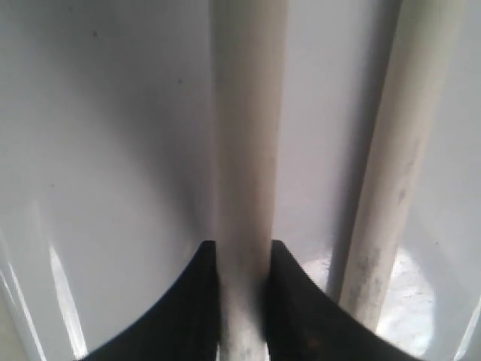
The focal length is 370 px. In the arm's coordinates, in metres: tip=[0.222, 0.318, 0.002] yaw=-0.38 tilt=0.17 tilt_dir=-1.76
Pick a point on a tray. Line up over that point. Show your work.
Tray: pixel (113, 151)
Going straight down, the gripper lands at: (243, 269)
Error right in the picture ≈ -0.040 m
Error up in the picture ≈ 0.037 m
Picture right, in the arm's axes = (cos(yaw), sin(yaw)) = (cos(-0.38), sin(-0.38)) = (0.929, -0.371)
Picture up, in the arm's axes = (-sin(yaw), cos(yaw)) = (0.371, 0.929)
Move = error right · picture right + error up · picture up = -0.040 · (0.929, -0.371) + 0.037 · (0.371, 0.929) = (-0.023, 0.049) m
New position = tip + move = (0.222, 0.318) + (-0.023, 0.049) = (0.199, 0.367) m
Distance to move = √((-0.023)² + 0.049²) = 0.054 m
Already lined up (within 0.02 m)? 0.054 ≥ 0.02, so no
